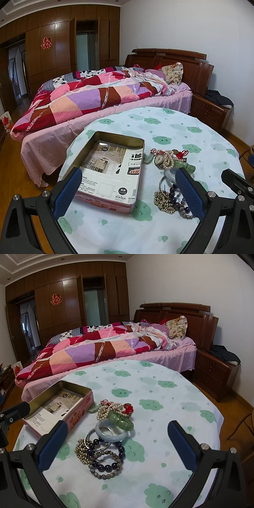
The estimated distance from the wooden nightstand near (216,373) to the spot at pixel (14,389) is 309.8 cm.
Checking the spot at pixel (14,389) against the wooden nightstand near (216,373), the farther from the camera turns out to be the spot at pixel (14,389).
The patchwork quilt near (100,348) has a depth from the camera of 99.3 cm.
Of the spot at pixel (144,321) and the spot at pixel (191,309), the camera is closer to the spot at pixel (191,309).
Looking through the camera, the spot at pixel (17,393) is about 136.0 cm away.
